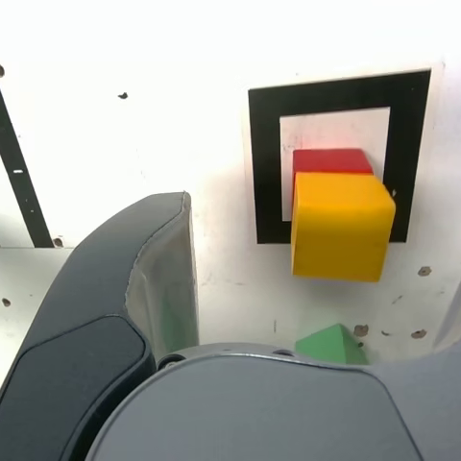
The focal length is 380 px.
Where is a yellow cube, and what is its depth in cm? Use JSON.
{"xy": [343, 211], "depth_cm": 16.4}
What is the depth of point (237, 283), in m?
0.29
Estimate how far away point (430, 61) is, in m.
0.20
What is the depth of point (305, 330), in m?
0.30
